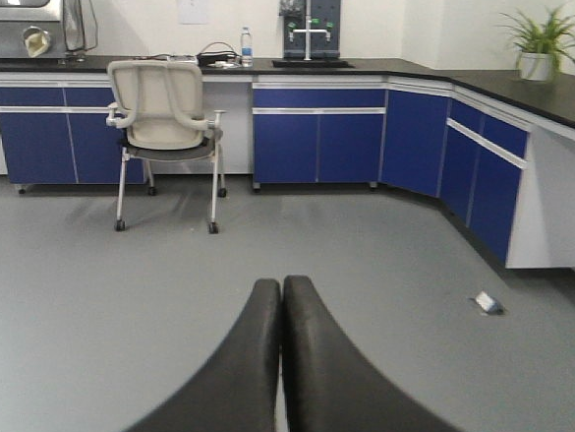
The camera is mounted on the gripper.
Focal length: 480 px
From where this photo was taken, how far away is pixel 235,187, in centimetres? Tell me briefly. Pixel 235,187 sits 308.2 centimetres from the camera.
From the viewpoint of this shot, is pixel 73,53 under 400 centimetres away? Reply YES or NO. YES
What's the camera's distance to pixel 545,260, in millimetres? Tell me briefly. Pixel 545,260 lies at roughly 2043 millimetres from the camera.
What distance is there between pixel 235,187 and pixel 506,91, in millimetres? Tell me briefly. The direct distance between pixel 235,187 and pixel 506,91 works out to 1650 millimetres.
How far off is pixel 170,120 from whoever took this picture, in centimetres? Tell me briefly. Seen from the camera, pixel 170,120 lies at a depth of 227.6 centimetres.
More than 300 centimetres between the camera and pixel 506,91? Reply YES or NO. NO
